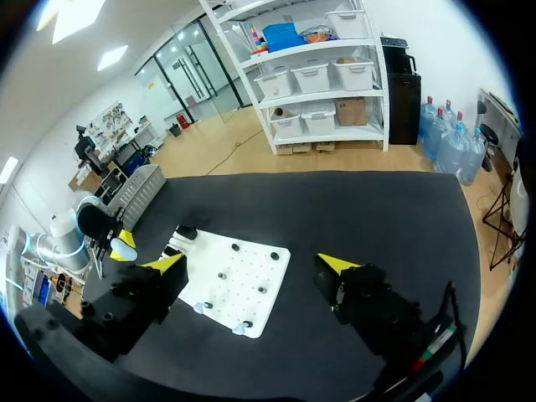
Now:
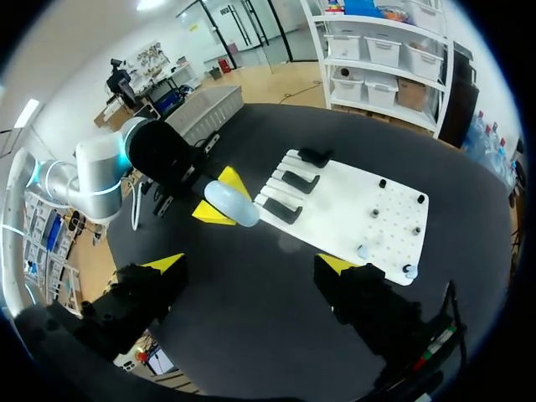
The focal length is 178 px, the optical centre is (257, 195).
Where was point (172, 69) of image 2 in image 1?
[135, 130]
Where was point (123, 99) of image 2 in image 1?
[91, 165]
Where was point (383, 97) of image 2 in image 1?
[323, 124]
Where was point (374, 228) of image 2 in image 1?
[223, 288]
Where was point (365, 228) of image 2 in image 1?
[215, 288]
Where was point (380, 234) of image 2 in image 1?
[227, 293]
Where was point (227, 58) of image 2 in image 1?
[184, 113]
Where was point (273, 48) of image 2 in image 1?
[223, 97]
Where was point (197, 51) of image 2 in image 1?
[156, 109]
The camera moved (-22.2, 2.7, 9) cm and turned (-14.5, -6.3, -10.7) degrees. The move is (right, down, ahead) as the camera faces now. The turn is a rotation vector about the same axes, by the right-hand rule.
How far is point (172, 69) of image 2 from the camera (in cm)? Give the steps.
Match in image 1: (135, 130)
Lens distortion: too large to triangulate
Depth ≈ 318.9 cm
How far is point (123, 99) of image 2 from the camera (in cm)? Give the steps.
Match in image 1: (91, 165)
Lens distortion: too large to triangulate
Depth ≈ 150.8 cm
